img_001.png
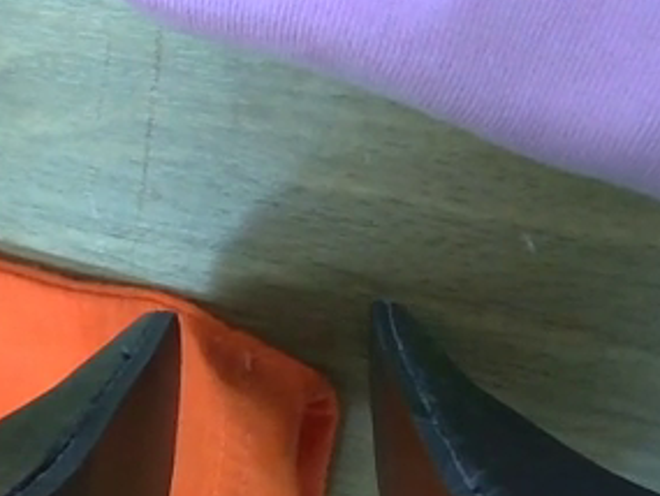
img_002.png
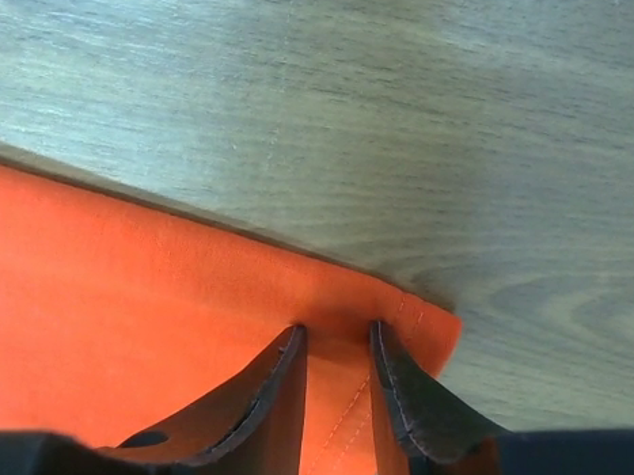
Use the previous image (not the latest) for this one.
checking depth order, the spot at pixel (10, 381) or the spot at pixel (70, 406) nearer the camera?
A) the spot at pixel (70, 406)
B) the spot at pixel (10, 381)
A
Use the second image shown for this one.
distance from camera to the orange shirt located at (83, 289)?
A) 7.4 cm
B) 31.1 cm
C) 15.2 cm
C
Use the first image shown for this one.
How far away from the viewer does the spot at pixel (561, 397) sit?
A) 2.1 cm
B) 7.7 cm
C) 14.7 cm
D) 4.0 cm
C
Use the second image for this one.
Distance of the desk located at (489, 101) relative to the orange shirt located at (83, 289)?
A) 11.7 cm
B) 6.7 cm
A
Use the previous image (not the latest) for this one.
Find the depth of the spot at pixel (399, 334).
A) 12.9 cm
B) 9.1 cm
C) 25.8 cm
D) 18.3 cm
A
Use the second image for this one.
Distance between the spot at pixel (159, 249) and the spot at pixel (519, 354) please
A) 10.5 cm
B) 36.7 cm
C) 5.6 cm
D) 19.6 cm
A
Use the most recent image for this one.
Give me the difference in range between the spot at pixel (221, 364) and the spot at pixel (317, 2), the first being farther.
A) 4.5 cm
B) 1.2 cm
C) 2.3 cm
A
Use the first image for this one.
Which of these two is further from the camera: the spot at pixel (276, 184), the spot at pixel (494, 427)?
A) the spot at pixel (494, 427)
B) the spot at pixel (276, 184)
B
